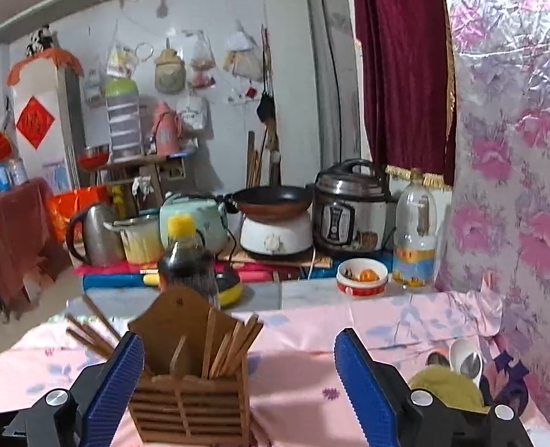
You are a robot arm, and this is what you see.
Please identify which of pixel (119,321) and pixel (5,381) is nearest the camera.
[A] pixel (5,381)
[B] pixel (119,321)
A

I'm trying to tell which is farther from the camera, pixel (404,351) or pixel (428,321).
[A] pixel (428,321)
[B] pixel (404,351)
A

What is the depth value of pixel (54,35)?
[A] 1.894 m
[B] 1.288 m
A

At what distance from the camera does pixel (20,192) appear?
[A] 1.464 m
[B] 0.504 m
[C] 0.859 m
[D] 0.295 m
A

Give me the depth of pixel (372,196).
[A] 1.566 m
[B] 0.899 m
B

